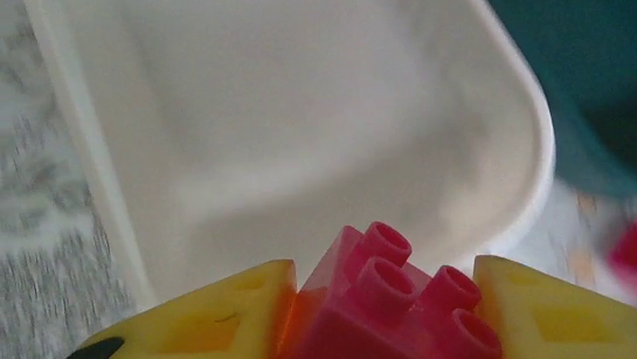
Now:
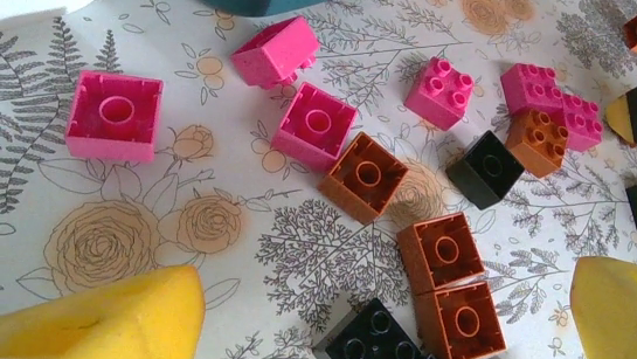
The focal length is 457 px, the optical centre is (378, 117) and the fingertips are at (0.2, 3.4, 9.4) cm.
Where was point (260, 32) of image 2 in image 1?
[631, 225]
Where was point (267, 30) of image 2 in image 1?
out of view
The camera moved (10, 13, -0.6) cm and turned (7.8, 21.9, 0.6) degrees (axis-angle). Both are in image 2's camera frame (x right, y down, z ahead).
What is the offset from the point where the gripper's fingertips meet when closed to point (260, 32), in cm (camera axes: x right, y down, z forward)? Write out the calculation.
Match in image 1: (631, 225)
Lens distortion: small
With the camera's turn undone = (631, 225) rotated by (-7.8, -21.9, -0.6) degrees = (441, 275)
Shift in y = 275 - 32 = 243 px
Pixels from centre = 275 - 117 = 158 px
Depth = (focal length · move down - pixels from centre · move ahead) / shift = (457 · 13 - 158 · (-0.6)) / 243 = (5941 - (-94.8)) / 243 = 6035.8 / 243 = 24.8 cm
Right of the camera = (x - centre x) · depth / focal length = (260 - 378) · 24.8 / 457 = -6.4 cm
Down from the camera = (y - centre y) · depth / focal length = (32 - 117) · 24.8 / 457 = -4.6 cm
Offset = (right, down, depth) - fingertips = (-6.4, -4.6, 24.8) - (0.2, 3.4, 9.4) = (-6.6, -8.0, 15.4) cm
Is that point where the fingertips would close? no
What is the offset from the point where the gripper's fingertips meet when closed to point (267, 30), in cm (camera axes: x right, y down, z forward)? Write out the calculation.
Match in image 1: out of view, so can't triangulate
Estimated depth ≈ 24.1 cm
Right of the camera = (x - centre x) · depth / focal length = (267 - 378) · 24.1 / 457 = -5.9 cm
Down from the camera = (y - centre y) · depth / focal length = (30 - 117) · 24.1 / 457 = -4.6 cm
Offset = (right, down, depth) - fingertips = (-5.9, -4.6, 24.1) - (0.2, 3.4, 9.4) = (-6.1, -8.0, 14.7) cm
Is that point where the fingertips would close? no
